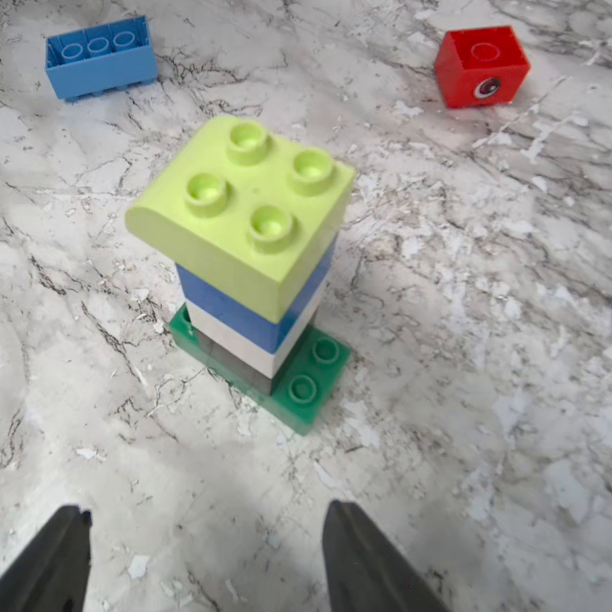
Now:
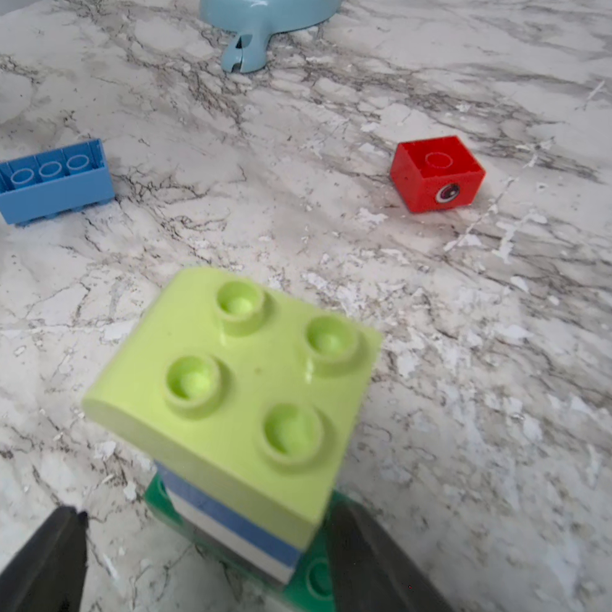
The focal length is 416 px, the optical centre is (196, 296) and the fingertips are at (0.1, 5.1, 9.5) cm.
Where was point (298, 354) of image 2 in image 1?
[287, 179]
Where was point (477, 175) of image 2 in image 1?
[521, 69]
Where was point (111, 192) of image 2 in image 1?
[154, 73]
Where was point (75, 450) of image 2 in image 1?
[115, 293]
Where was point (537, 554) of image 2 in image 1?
[488, 401]
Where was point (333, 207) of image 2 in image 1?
[369, 99]
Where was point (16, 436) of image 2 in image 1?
[68, 279]
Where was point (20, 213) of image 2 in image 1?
[69, 89]
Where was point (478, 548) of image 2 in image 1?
[438, 393]
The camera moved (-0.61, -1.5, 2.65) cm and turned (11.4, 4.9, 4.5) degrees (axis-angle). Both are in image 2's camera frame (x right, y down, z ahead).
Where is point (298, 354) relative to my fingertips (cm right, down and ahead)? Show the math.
Match in image 1: (287, 179)
Lens distortion: small, but non-square pixels can throw off triangulation
Depth by eye ≈ 6.7 cm
Right of the camera = (x - centre x) × depth / focal length = (298 - 196) × 6.7 / 416 = 1.6 cm
Down from the camera = (y - centre y) × depth / focal length = (354 - 296) × 6.7 / 416 = 0.9 cm
Offset = (right, down, depth) - fingertips = (1.6, 0.9, 6.7) - (0.1, 5.1, 9.5) = (1.5, -4.2, -2.8) cm
Would the fingertips close on that exact spot? no
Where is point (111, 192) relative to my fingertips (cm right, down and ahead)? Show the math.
Match in image 1: (154, 73)
Lens distortion: small, but non-square pixels can throw off triangulation
Depth by eye ≈ 24.3 cm
Right of the camera ≈ -5.0 cm
Down from the camera ≈ -5.6 cm
Offset = (right, down, depth) - fingertips = (-5.0, -5.6, 24.3) - (0.1, 5.1, 9.5) = (-5.1, -10.7, 14.8) cm
Would the fingertips close on that exact spot? no
